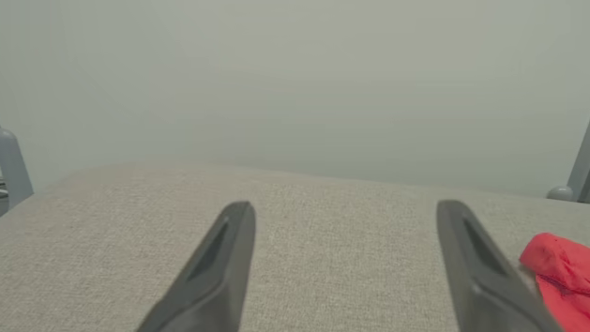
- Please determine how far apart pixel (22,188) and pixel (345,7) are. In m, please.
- 0.684 metres
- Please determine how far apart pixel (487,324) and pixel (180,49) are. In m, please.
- 0.720 metres
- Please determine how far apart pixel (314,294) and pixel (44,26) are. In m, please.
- 0.671 metres
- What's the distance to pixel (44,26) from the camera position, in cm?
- 75.7 centimetres
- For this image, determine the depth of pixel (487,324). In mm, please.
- 71 millimetres
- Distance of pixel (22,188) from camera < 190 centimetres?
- yes
